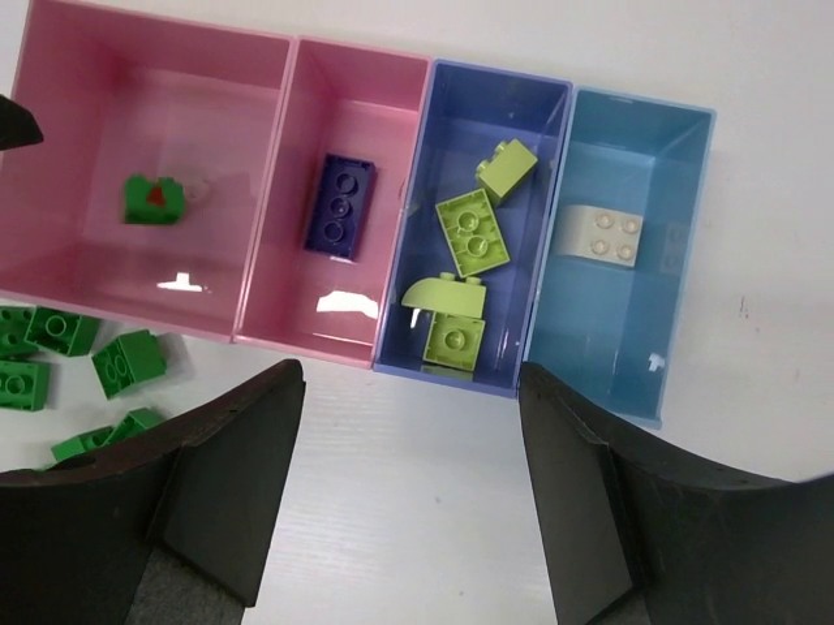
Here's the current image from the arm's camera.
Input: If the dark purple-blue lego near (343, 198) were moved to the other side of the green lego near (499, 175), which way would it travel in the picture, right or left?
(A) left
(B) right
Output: (B)
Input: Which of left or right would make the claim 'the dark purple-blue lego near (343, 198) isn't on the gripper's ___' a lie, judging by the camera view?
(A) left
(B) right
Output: (A)
